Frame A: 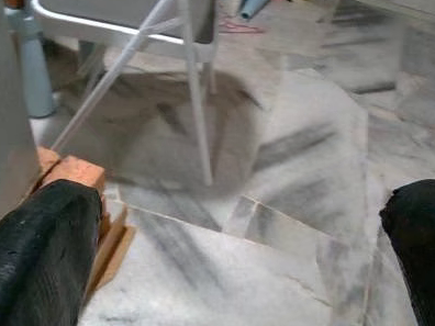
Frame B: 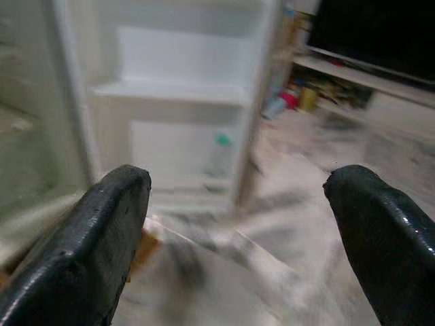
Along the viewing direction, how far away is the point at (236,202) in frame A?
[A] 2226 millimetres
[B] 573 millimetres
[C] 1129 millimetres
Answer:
C
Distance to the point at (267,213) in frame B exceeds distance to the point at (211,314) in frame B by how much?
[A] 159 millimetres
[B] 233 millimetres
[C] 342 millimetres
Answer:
C
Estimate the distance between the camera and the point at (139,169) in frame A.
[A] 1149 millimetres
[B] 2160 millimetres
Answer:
A
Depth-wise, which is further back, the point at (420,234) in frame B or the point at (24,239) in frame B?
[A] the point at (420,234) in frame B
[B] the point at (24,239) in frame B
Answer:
B
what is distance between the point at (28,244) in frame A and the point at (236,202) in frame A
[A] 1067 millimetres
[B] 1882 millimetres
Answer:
A
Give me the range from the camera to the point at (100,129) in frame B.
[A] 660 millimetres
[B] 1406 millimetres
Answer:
A
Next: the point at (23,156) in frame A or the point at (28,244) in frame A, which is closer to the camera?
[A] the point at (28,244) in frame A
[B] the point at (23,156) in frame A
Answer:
A
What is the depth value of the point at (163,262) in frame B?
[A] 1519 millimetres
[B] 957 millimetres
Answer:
B
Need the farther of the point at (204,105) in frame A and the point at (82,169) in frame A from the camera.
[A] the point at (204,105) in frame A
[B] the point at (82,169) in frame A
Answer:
A
